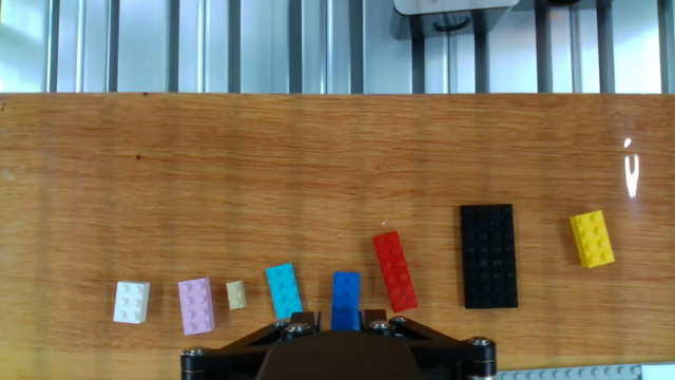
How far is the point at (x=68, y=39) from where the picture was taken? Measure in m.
0.314 meters
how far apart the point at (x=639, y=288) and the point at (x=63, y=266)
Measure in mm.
362 millimeters
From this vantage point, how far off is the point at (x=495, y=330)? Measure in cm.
29.7 centimeters
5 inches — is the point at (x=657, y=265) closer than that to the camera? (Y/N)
N
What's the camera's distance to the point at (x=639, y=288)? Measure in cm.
29.8 centimeters
